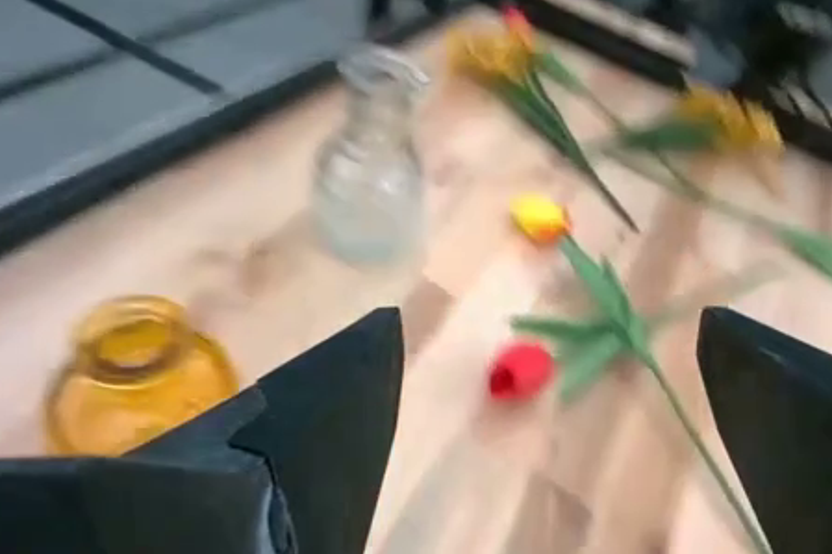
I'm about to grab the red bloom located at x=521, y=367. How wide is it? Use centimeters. 3.8 centimeters.
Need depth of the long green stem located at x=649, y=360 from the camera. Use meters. 0.412 meters.
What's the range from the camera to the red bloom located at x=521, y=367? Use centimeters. 34.1 centimeters.
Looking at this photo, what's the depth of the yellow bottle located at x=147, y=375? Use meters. 0.191 meters.
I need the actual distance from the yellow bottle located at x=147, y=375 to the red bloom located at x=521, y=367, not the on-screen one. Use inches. 7.8 inches.
